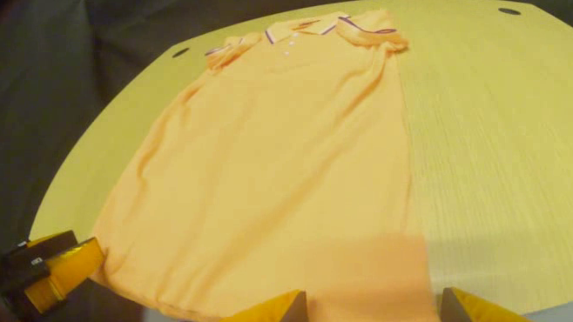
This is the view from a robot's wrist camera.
- more distant of pixel <238, 132> / pixel <484, 19>: Pixel <484, 19>.
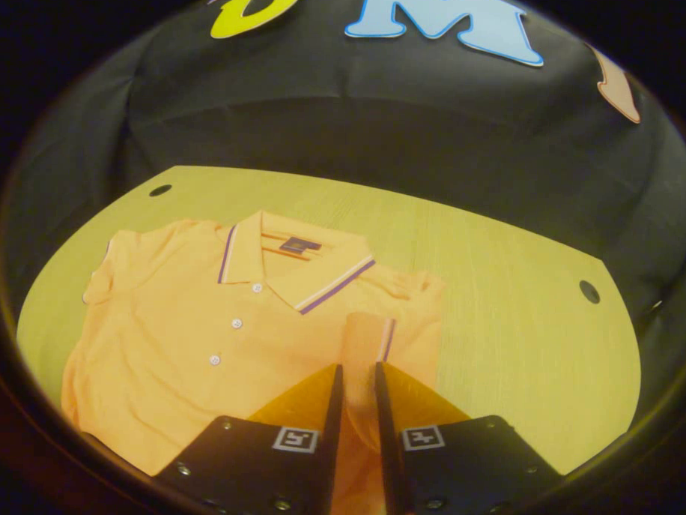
- more distant of pixel <205, 398> / pixel <268, 177>: Pixel <268, 177>.
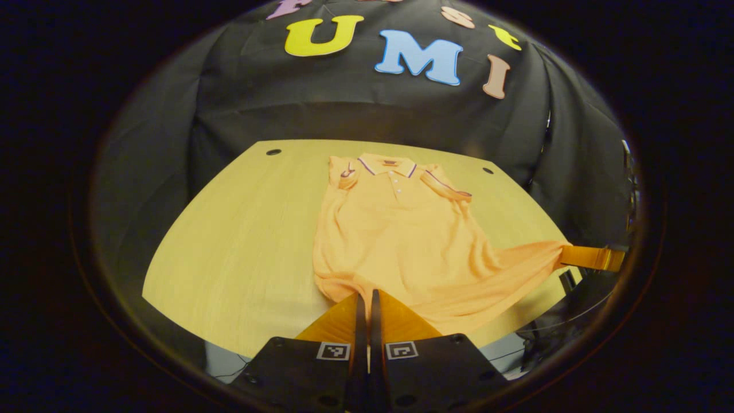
- more distant of pixel <402, 122> / pixel <359, 208>: Pixel <402, 122>.
